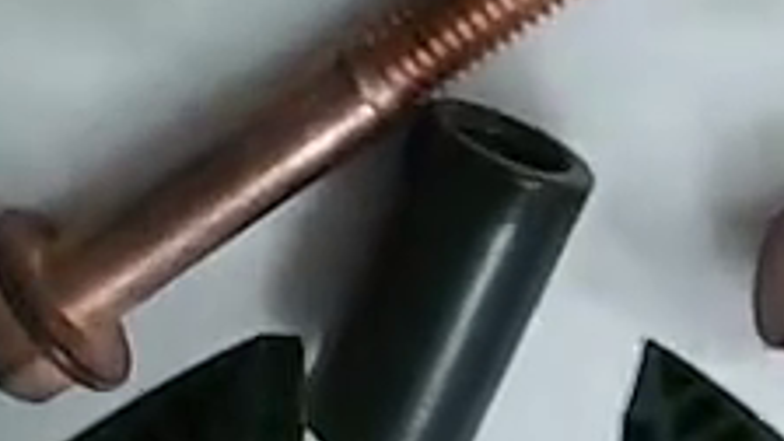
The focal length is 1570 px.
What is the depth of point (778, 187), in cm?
15.4
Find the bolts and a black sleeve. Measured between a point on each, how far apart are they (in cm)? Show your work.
Bolts: pixel (264, 155), depth ≈ 14.4 cm
Black sleeve: pixel (449, 281), depth ≈ 14.2 cm
Difference across the image ≈ 2.0 cm
Depth difference = 14.4 - 14.2 = 0.2 cm
Straight-line distance = √(difference across the image² + depth difference²) = √(2.0² + 0.2²) = 2.0 cm
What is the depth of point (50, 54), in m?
0.15
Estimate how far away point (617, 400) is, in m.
0.16
